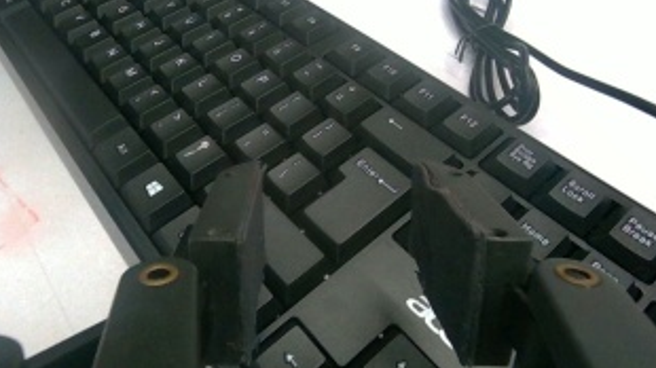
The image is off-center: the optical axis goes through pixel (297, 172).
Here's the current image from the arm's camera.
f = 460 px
With axes x right, y up, z backward, give the vector in centimetres that goes from the camera to the Enter key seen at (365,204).

(2.1, -1.0, -14.2)

Give the 3D coordinates of the acer logo relative to the camera origin, in centimetres, with the axis convention x right, y up, z backward.

(3.1, -3.6, -12.6)

